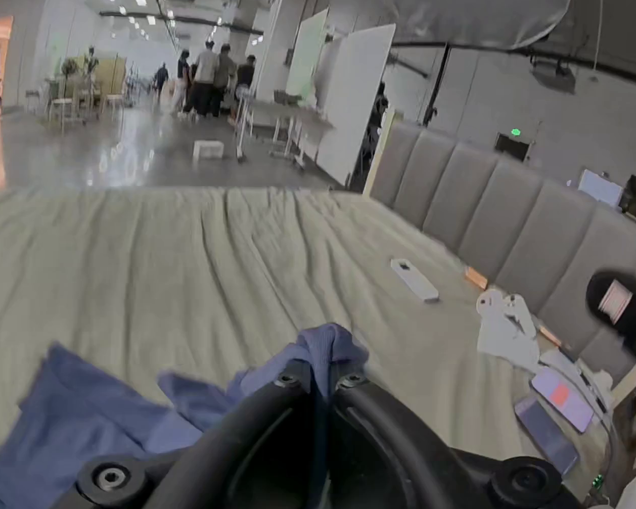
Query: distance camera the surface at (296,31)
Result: 182.2 inches from the camera.
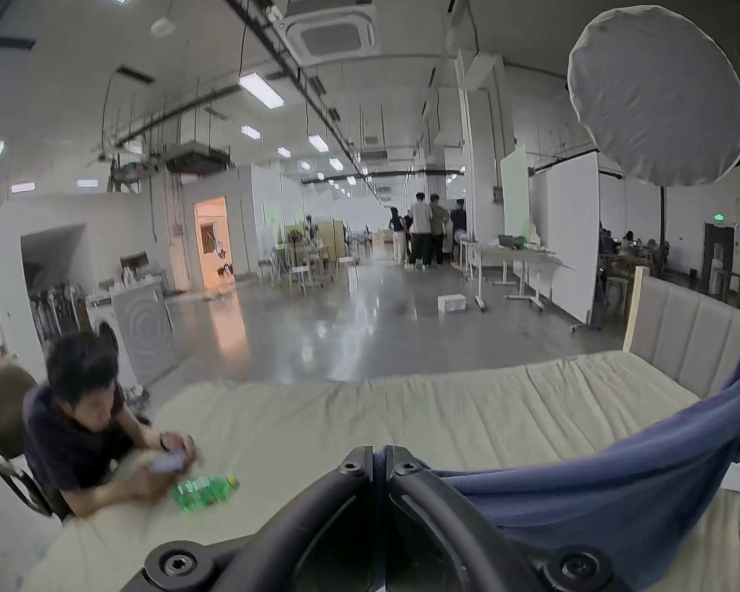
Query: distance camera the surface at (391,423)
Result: 29.0 inches from the camera.
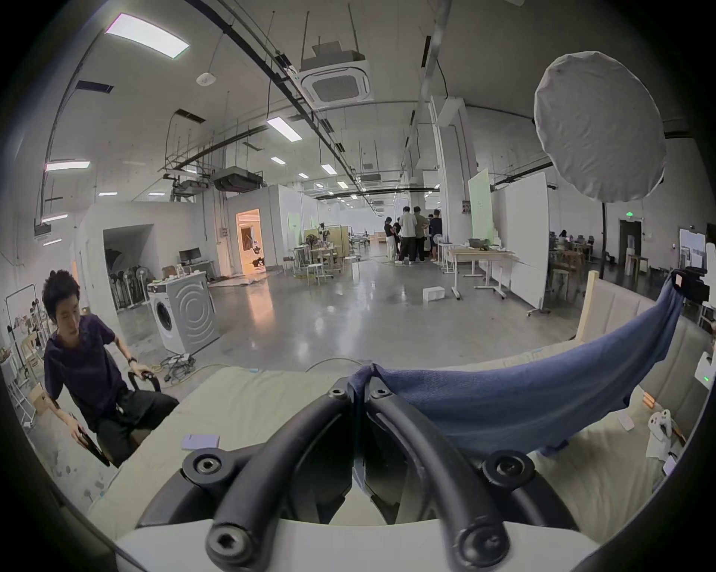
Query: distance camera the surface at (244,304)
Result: 123.3 inches from the camera.
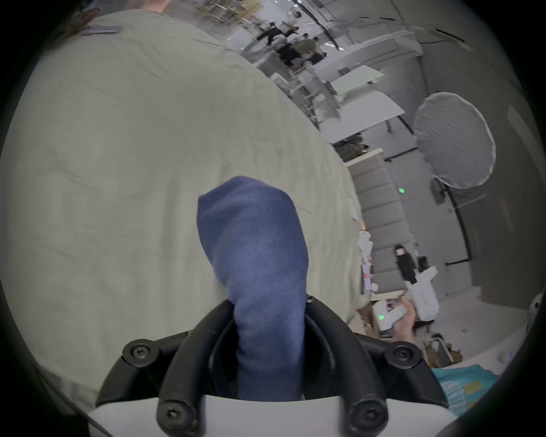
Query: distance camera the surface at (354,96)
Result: 108.9 inches from the camera.
